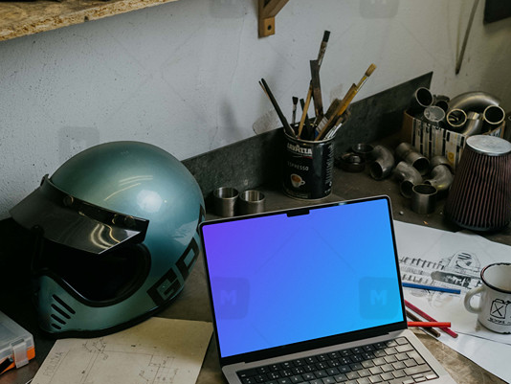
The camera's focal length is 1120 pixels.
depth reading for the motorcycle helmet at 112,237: 160 cm
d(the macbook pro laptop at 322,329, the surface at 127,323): 30 cm
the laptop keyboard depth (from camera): 161 cm
